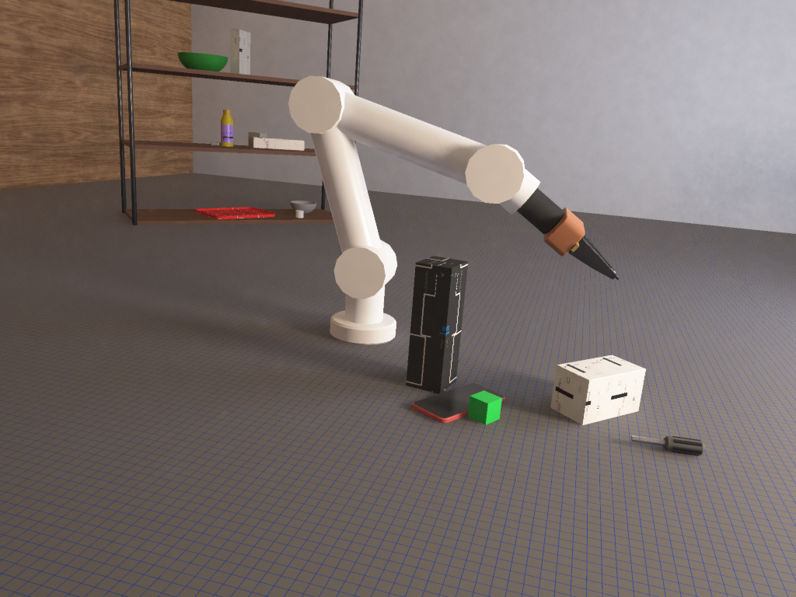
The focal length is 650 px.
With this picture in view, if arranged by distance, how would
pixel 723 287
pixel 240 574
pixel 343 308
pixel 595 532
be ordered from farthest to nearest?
pixel 723 287 > pixel 343 308 > pixel 595 532 > pixel 240 574

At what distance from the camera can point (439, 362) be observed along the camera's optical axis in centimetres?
104.1

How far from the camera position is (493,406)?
3.145 feet

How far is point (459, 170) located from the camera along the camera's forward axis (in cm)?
115.2

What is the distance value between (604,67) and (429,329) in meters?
3.034

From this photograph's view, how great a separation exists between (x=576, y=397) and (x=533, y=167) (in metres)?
2.984

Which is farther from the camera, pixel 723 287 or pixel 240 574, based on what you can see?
pixel 723 287

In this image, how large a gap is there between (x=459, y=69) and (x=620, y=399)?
3130 mm

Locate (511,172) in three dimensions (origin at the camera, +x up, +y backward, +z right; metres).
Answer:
(0.216, -1.113, 0.193)

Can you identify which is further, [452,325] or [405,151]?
[405,151]

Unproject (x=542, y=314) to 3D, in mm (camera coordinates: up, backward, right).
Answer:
(-38, -1565, 349)

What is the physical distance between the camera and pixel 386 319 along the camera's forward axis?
1.310 meters

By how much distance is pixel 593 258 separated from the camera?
1161 millimetres

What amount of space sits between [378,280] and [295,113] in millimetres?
340

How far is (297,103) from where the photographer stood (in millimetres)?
1177

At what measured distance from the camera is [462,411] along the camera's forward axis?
3.199ft

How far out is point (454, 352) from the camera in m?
1.078
